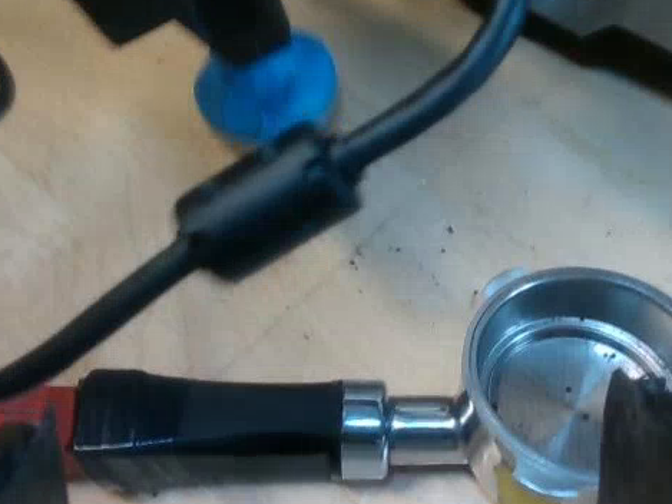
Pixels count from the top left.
Q1. Report the depth value at the holder near <389, 427>. Measure in centimeters.
A1. Approx. 21.9 centimetres.

Q2. Give me the range from the camera to the table near <589, 176>. Measure in centimeters.
A2. Approx. 29.3 centimetres.

Q3. Of the spot at pixel <285, 487> and the spot at pixel <513, 57>, which one is farther from the camera?
A3. The spot at pixel <513, 57>.

Q4. What depth would a depth sensor at the camera report for the spot at pixel <340, 341>? Measure in centimeters.
A4. Approx. 26.3 centimetres.

Q5. Please estimate how far the spot at pixel <513, 57> lies from the table near <589, 176>. Measure in centimeters.
A5. Approx. 6.3 centimetres.

